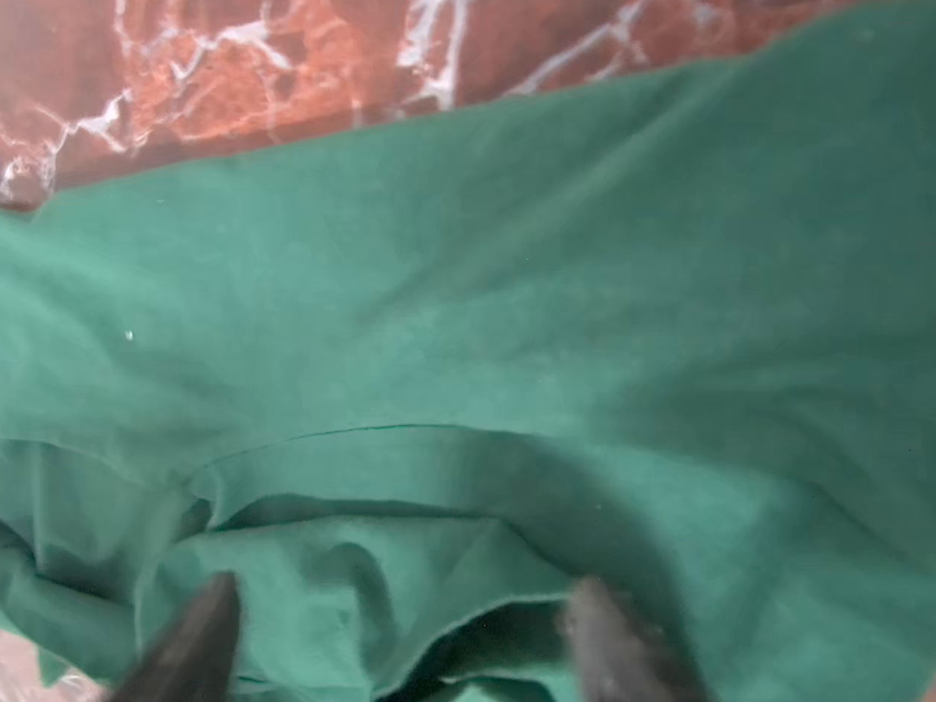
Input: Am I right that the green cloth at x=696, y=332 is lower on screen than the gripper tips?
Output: No.
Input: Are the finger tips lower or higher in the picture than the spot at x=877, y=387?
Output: Lower.
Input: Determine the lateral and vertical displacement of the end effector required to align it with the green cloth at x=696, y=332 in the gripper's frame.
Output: 2.6 in right, 1.3 in up.
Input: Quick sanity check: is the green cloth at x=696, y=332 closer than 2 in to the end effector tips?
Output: No.
